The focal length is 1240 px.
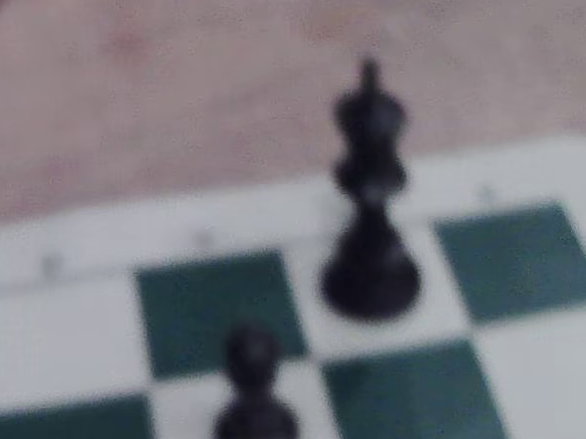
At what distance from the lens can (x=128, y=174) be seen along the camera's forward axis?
33.0 centimetres

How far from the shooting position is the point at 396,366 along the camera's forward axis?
0.910 feet

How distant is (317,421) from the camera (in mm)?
266

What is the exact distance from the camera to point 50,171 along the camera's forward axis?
0.33 meters

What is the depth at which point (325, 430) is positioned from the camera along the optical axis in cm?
26.5

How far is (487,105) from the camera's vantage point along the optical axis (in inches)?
13.79

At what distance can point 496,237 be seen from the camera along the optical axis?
12.09 inches

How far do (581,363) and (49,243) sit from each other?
0.14 metres

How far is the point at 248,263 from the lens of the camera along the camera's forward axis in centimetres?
30.3

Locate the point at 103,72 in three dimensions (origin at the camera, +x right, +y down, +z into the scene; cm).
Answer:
(-5.7, -4.5, 36.8)

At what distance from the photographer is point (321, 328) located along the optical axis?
28.7 cm

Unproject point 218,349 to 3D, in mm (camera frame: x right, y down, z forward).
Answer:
(-17, 30, 283)

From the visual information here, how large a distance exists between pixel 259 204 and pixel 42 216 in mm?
57

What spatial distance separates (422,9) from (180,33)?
7.8 centimetres

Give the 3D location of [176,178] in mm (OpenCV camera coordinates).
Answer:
(-31, -11, 330)

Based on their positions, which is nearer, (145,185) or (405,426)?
(405,426)

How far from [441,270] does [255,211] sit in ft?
0.17

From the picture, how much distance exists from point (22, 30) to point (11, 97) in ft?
0.12
